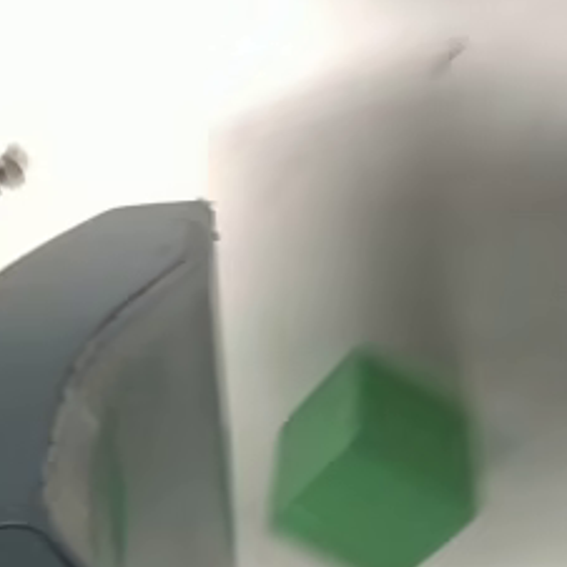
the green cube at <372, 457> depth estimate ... 0.240 m
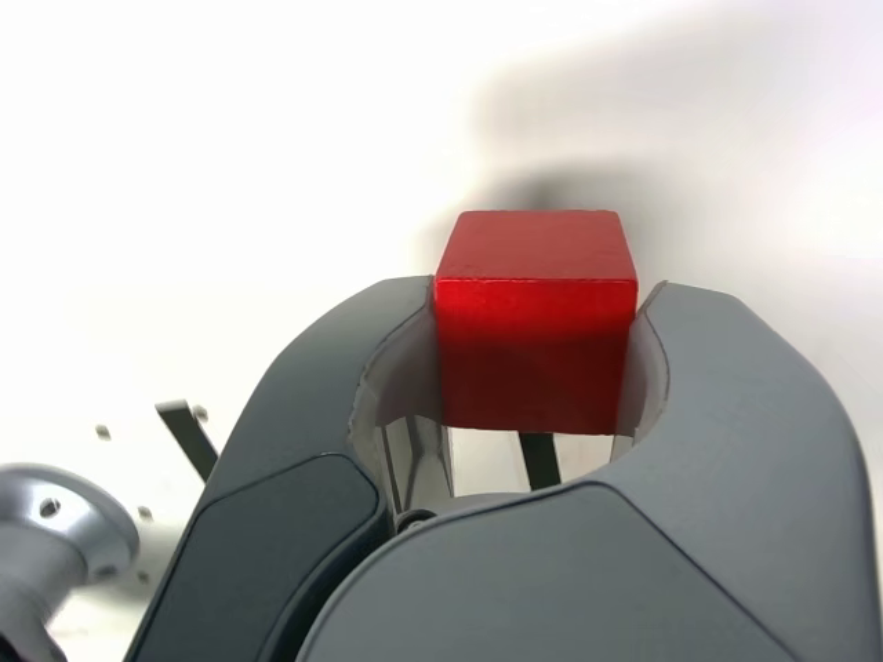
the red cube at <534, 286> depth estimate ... 0.103 m
